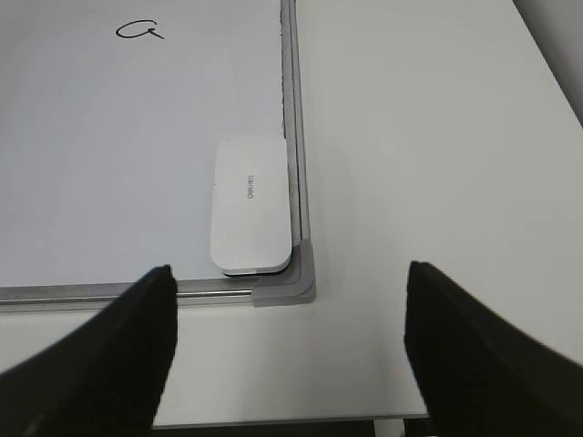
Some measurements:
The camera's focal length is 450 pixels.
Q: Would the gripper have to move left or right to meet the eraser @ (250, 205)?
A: From what I can see, left.
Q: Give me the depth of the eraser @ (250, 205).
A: The eraser @ (250, 205) sits about 13.5 in away.
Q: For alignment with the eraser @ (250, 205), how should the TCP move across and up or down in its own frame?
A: It's 1.0 in to the left and 2.8 in down.
